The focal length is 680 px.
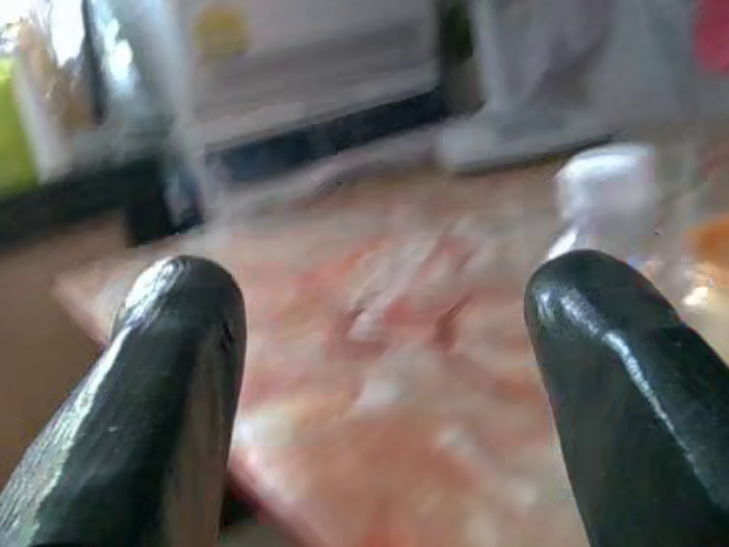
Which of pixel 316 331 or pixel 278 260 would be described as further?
pixel 278 260

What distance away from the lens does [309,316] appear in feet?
1.771

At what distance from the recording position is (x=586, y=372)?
86mm

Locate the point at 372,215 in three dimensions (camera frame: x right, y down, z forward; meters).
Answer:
(0.010, -0.069, 0.808)

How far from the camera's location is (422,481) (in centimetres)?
31.6

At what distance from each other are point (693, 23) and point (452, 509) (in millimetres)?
969

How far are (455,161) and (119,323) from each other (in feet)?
2.861

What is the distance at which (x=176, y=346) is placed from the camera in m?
0.075

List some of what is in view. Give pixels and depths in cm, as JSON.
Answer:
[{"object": "bottle", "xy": [610, 204], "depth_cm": 24.1}]

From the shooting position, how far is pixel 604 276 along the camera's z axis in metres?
0.096

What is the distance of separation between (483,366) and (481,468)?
98 mm

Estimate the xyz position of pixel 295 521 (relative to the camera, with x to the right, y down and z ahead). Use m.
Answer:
(-0.032, 0.113, 0.309)

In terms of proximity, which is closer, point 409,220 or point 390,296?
point 390,296

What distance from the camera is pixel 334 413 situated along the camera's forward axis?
1.277 feet

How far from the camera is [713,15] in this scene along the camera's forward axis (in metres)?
0.973

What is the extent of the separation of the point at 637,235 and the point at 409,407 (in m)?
0.176

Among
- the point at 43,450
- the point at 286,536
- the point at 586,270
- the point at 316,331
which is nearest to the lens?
the point at 43,450

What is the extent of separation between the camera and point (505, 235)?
0.628 m
